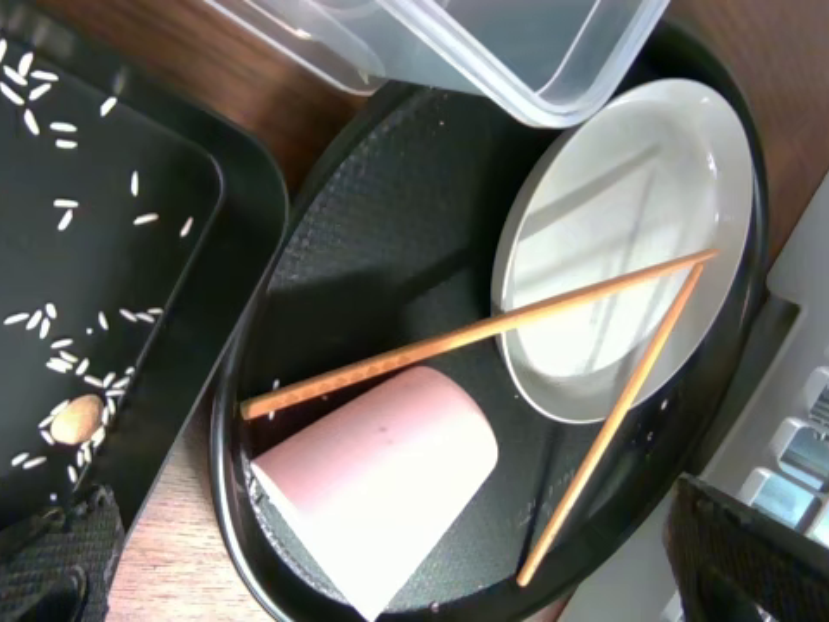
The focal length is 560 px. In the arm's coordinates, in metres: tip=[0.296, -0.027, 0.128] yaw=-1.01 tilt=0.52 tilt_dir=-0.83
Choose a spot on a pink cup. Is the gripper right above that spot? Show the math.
Pink cup: at (370, 481)
Where the gripper would land: (237, 318)
Gap right in the image ≈ 0.037 m
Gap up in the image ≈ -0.065 m
Image right, in the arm's axes = (cos(yaw), sin(yaw)) = (cos(-1.01), sin(-1.01)) = (0.532, -0.847)
Image up, in the arm's axes = (-sin(yaw), cos(yaw)) = (0.847, 0.532)
Move = gap right × image right + gap up × image up = 0.037 × (0.532, -0.847) + (-0.065) × (0.847, 0.532) = (-0.035, -0.066) m
Target = tip + move = (0.296, -0.027) + (-0.035, -0.066) = (0.261, -0.093) m
Distance to move = √((-0.035)² + (-0.066)²) = 0.075 m
Lined up (within 0.02 m)? 0.075 ≥ 0.02, so no
